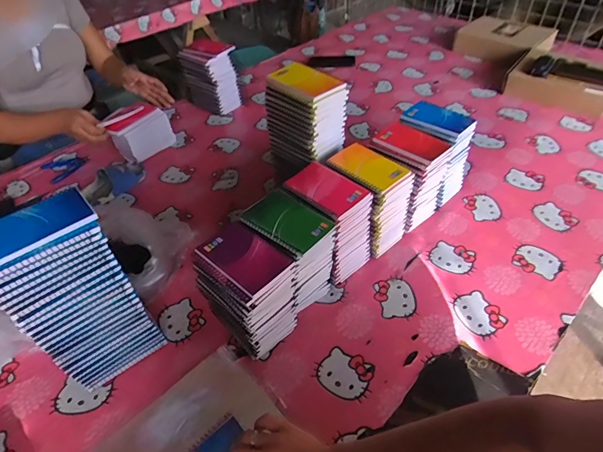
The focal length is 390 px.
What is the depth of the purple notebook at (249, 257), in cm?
56.0
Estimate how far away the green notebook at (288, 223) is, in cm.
60.4
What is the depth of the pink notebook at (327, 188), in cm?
66.2
